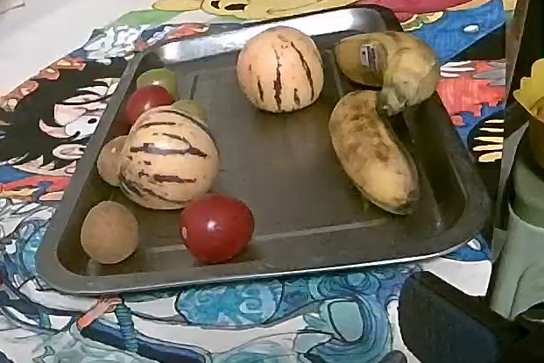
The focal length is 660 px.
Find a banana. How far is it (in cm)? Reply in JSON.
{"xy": [371, 153], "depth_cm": 28.7}
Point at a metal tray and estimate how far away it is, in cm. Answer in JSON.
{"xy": [313, 217], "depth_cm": 30.3}
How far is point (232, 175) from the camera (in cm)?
35.4
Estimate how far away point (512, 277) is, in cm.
71.7
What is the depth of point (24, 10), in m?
0.707
